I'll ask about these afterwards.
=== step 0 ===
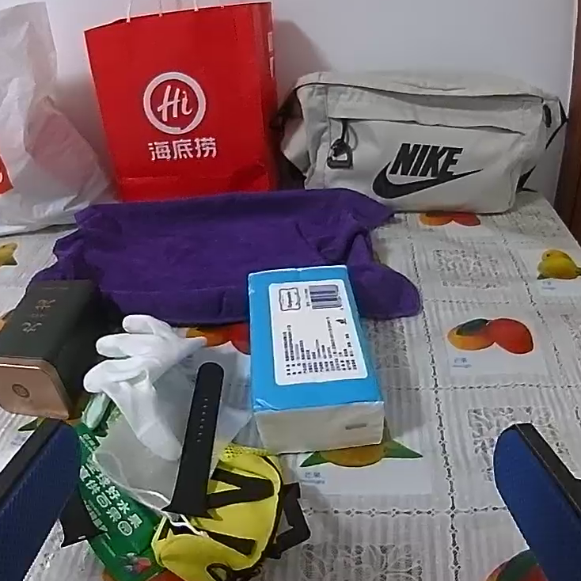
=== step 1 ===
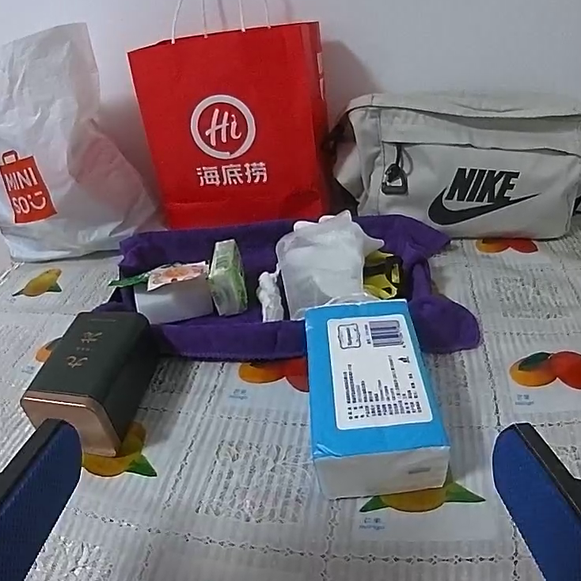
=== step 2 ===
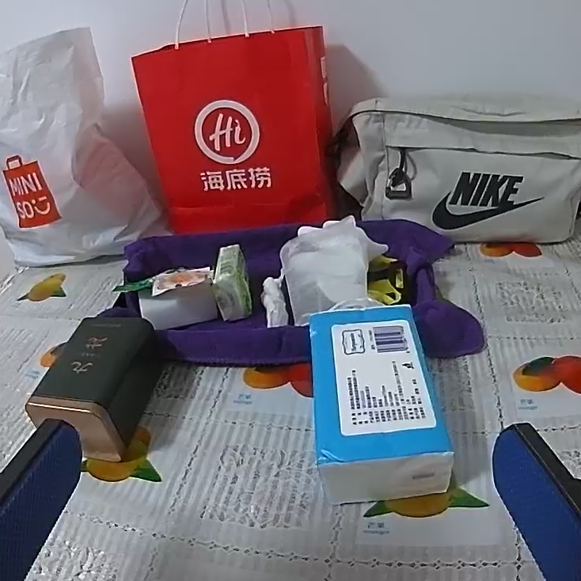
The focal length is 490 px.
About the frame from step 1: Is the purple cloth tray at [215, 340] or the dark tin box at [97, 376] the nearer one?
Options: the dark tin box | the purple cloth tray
the dark tin box
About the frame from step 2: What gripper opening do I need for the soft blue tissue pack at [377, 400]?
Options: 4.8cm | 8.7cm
8.7cm
